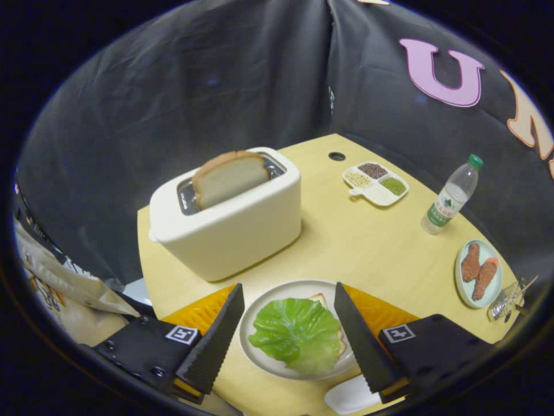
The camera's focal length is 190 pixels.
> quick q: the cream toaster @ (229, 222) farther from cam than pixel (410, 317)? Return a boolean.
true
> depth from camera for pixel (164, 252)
35.3cm
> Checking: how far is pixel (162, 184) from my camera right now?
67.7cm
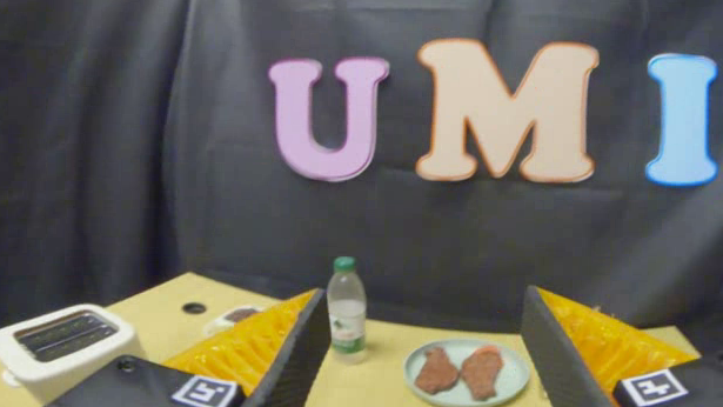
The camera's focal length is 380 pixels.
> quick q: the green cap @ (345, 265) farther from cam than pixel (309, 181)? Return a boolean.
false
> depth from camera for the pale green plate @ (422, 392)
50.0cm
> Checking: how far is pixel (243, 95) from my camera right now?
90.4cm
